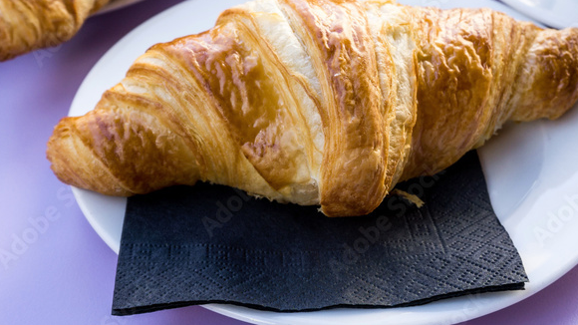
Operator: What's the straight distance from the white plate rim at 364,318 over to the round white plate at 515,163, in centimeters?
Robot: Approx. 8.2 cm
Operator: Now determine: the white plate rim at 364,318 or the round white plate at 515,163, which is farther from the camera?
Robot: The round white plate
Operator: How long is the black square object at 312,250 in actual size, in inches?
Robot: Approx. 4.5 in
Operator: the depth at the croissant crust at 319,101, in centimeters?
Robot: Approx. 29.5 cm
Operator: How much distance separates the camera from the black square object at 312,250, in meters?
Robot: Approx. 0.291 m
